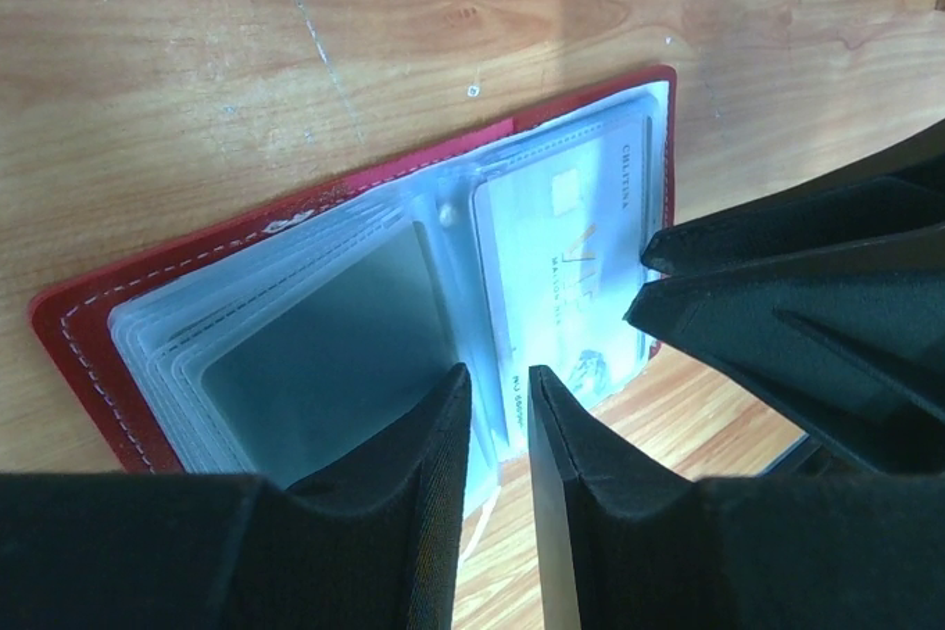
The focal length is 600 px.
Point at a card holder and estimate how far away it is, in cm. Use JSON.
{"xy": [247, 346], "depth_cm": 11.4}
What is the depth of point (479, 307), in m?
0.150
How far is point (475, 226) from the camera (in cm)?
14.0
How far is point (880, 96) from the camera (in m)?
0.278
